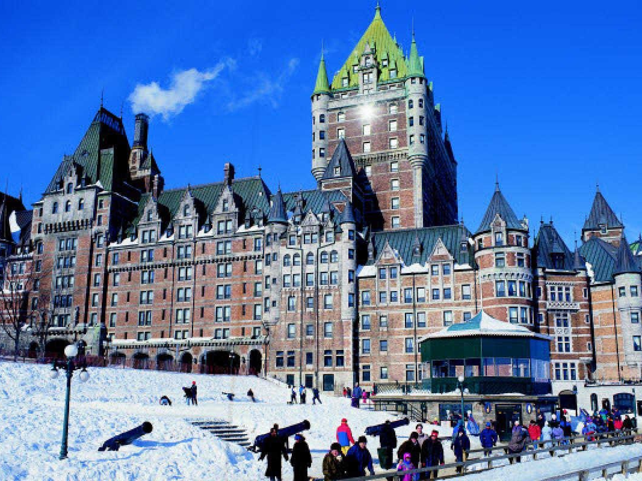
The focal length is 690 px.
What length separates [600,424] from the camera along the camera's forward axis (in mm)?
36194

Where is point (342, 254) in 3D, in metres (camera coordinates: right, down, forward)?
(2.26, 1.42, 71.47)

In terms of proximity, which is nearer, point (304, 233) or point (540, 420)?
point (540, 420)

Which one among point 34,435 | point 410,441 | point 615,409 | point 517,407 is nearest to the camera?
point 410,441

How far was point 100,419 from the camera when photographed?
30250mm

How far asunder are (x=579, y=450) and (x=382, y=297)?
135ft

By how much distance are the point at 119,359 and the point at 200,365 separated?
8.71 metres

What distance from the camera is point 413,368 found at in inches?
2636

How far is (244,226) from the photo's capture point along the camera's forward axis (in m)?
79.6

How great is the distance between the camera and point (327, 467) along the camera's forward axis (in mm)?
17469

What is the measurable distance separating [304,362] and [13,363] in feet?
106

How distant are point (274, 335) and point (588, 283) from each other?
32752 millimetres

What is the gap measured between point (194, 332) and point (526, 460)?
187 feet

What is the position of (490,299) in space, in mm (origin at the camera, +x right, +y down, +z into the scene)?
(16090, 5587, 65020)

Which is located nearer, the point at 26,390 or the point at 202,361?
the point at 26,390

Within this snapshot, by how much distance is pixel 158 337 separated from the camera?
80.0 meters

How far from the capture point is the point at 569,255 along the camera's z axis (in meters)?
70.7

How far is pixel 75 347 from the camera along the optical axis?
24.0 meters

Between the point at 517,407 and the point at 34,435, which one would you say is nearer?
the point at 34,435

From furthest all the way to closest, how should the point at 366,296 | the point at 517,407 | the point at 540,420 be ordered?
the point at 366,296, the point at 517,407, the point at 540,420

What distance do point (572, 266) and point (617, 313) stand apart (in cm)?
631

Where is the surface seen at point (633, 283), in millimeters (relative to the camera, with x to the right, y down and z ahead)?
(30998, 4267, 67426)

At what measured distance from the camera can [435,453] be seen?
20563 mm
